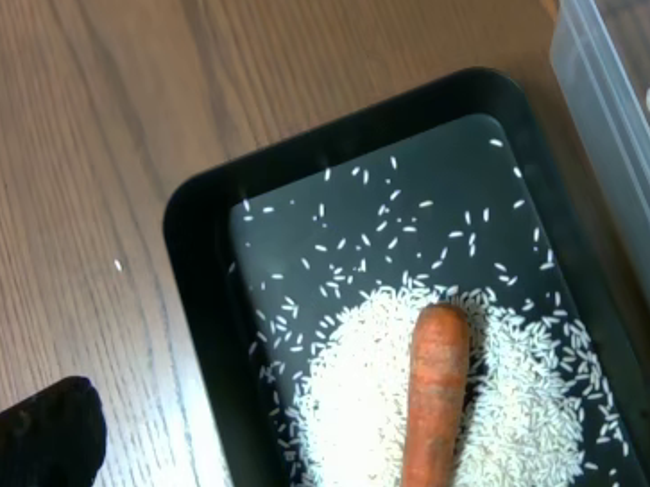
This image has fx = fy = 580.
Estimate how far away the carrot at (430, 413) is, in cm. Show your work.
Physical size ≈ 2.4 cm
Edge pixels: (408, 412), (460, 416)
Size in the image = √((460 − 408)² + (416 − 412)²) = 52 px
Distance = focal length × physical size ÷ size in the image = 580 × 2.4 ÷ 52 = 26.8 cm
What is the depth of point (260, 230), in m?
0.32
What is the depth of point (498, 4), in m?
0.32
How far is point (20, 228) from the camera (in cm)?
34.6
